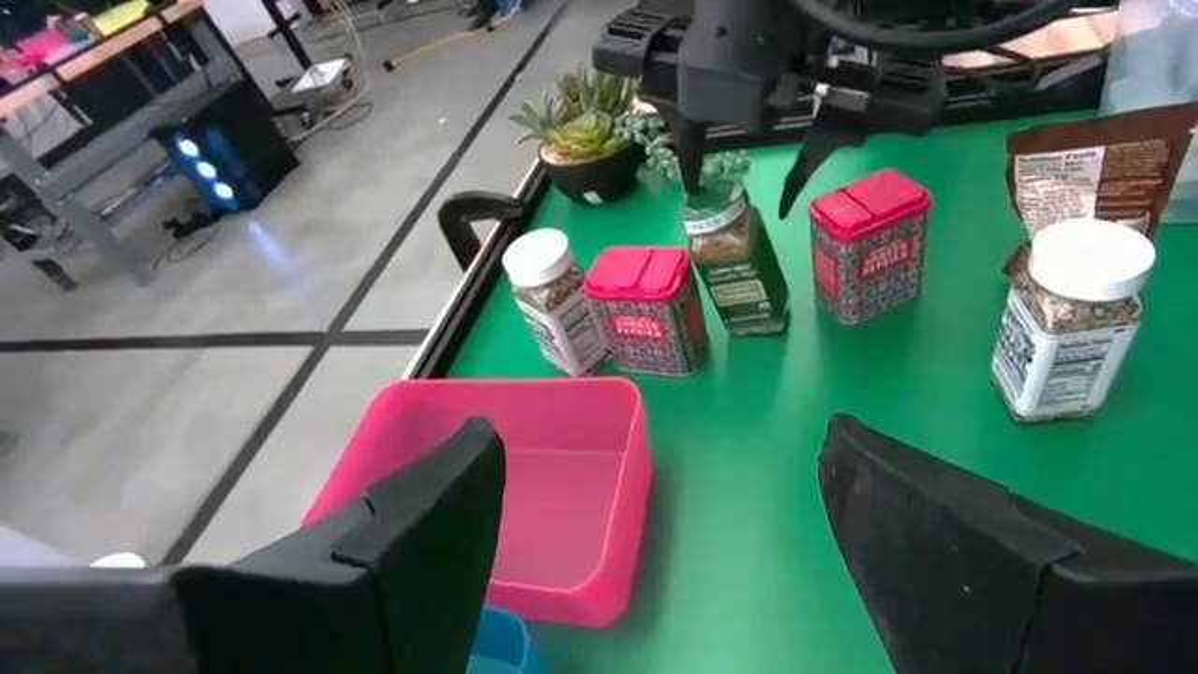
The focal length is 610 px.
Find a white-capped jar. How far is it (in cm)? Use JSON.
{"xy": [1071, 317], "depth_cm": 28.6}
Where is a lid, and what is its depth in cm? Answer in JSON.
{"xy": [1092, 259], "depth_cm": 27.8}
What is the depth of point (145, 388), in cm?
233.5
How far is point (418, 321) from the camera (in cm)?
211.5
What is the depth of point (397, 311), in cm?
218.8
